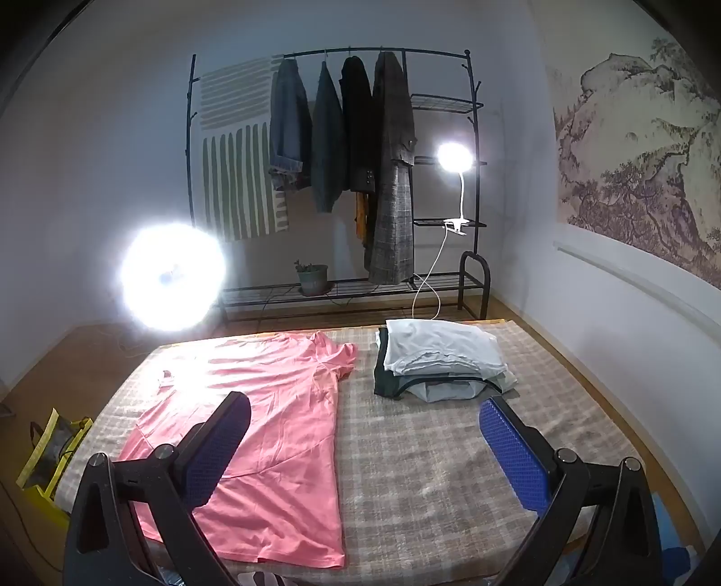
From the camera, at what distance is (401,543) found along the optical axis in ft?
0.78

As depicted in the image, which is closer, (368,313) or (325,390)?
(325,390)

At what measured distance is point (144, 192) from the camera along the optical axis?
1263 millimetres

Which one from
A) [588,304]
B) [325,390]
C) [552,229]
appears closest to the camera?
[325,390]

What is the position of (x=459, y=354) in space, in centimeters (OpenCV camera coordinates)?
(19.5, 8.4, 51.4)

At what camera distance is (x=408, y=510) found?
28.2 cm

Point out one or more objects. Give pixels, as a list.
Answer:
- yellow bag (50,455)

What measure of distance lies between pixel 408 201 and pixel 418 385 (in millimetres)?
818

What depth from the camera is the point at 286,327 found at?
1459mm

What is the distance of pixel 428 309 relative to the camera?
5.203 feet

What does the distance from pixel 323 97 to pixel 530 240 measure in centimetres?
124.1

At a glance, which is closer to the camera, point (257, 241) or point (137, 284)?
point (137, 284)

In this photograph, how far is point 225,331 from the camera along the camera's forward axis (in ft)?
4.61

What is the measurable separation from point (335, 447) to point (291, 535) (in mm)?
162

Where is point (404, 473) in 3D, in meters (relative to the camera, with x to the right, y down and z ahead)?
(0.062, 0.228, 0.337)

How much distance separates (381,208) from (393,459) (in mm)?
857

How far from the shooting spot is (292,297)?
4.231 feet

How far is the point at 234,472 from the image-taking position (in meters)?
0.33
